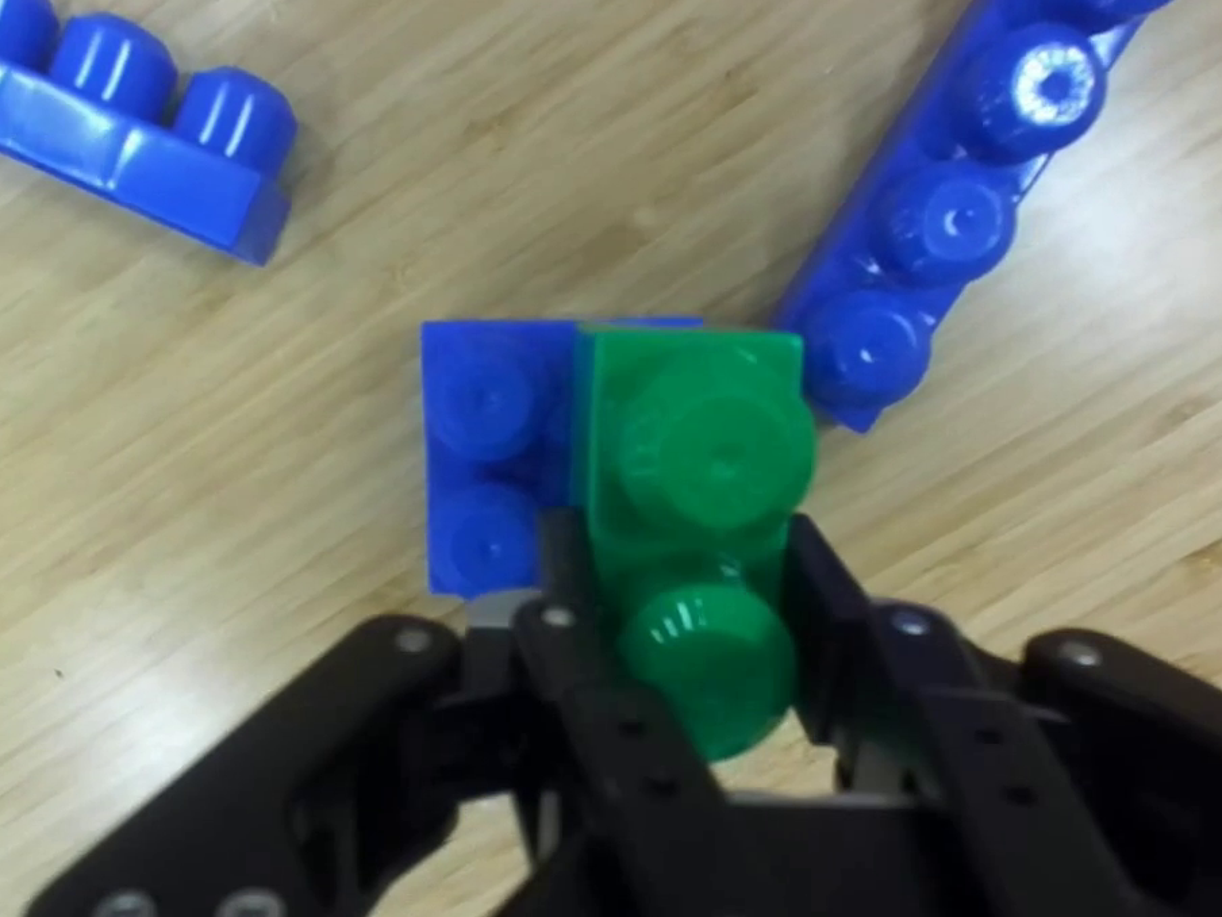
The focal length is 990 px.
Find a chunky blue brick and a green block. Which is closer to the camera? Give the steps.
Chunky blue brick: pixel (484, 465), depth ≈ 21.2 cm
Green block: pixel (719, 437), depth ≈ 13.8 cm
Depths: 13.8 < 21.2
Closer to the camera: green block
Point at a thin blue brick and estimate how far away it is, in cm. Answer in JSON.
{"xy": [926, 223], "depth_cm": 20.7}
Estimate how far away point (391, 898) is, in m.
0.286
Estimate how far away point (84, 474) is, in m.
0.269
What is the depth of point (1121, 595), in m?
0.259
